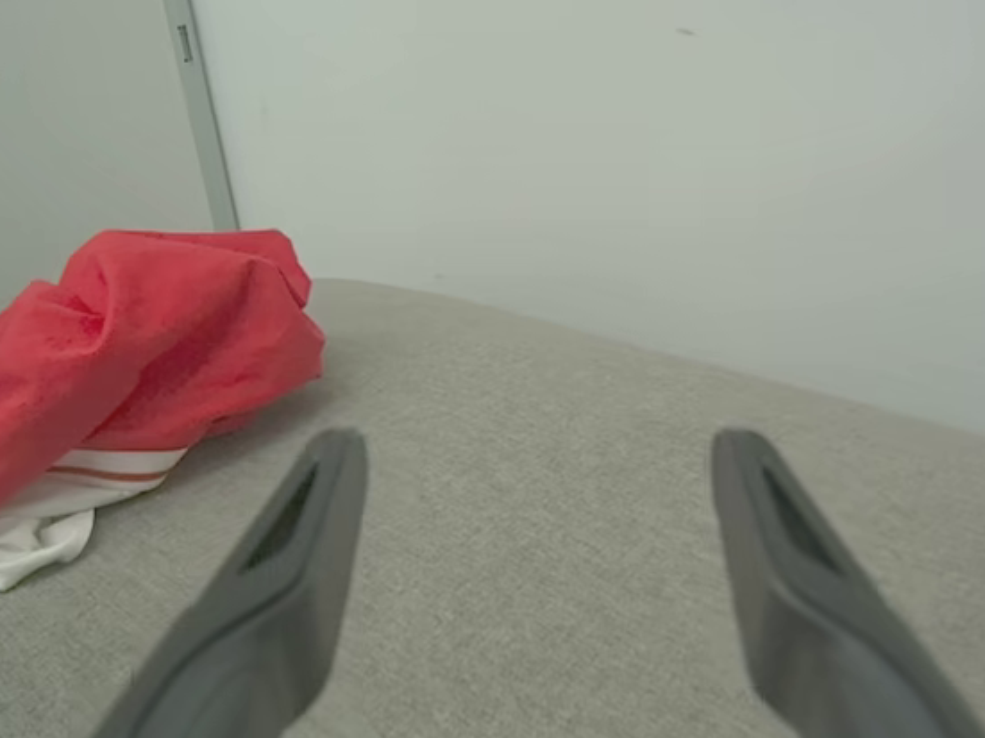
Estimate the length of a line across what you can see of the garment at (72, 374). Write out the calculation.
Actual span ~ 9.5 cm
Opposite edges: (16, 298), (155, 486)
Span in pixels = sqrt((155 - 16)**2 + (486 - 298)**2) = 234 px
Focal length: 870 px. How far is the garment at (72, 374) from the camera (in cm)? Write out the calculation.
Depth = focal length * actual span / span in pixels = 870 * 9.5 / 234 = 35.3 cm
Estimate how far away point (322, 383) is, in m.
0.468
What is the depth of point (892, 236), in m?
0.554
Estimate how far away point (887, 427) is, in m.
0.421
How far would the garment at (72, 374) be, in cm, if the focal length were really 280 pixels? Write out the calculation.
Depth = focal length * actual span / span in pixels = 280 * 9.5 / 234 = 11.4 cm
